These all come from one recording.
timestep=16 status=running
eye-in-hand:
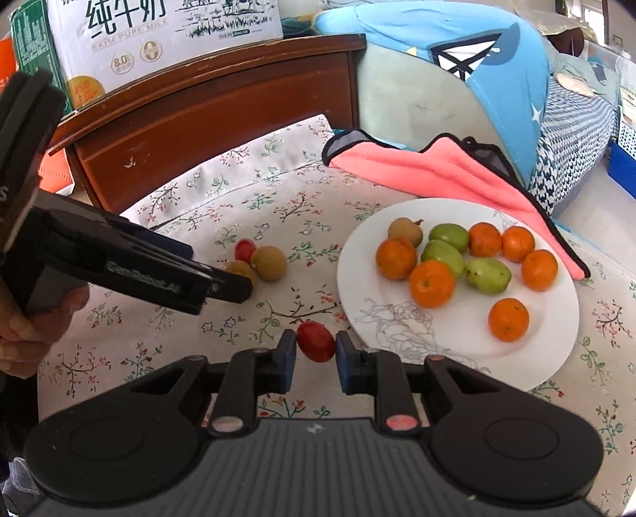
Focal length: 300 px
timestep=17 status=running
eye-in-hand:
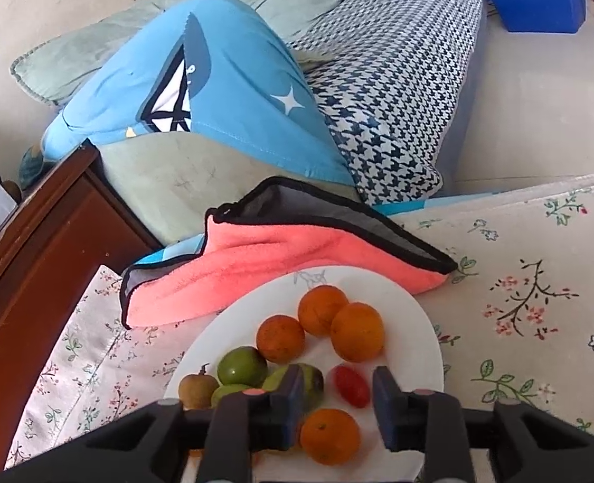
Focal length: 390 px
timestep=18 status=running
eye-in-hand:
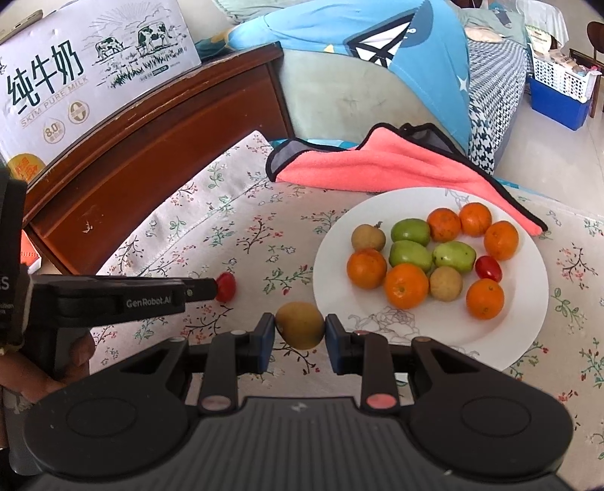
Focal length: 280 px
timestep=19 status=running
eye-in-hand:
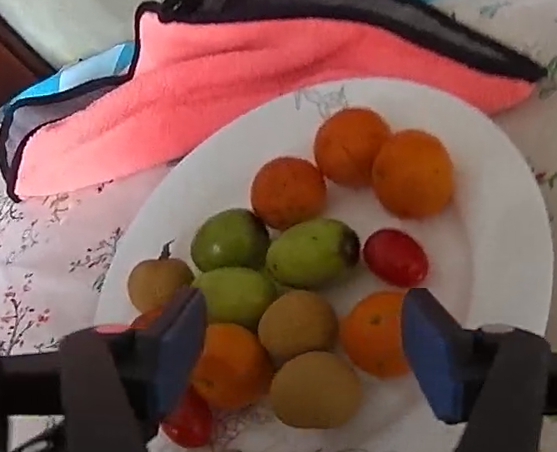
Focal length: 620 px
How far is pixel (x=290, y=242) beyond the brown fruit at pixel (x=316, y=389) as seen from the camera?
3.5 cm
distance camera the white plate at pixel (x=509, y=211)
21.3 cm
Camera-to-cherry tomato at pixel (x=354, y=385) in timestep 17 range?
19.8 cm
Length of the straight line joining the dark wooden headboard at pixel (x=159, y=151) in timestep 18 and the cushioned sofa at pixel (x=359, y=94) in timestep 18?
29.3 cm
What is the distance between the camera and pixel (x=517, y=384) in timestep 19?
7.8 cm
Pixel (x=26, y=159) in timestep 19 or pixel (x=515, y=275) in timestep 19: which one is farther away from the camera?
pixel (x=26, y=159) in timestep 19
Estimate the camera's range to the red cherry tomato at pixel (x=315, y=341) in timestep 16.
13.1 cm
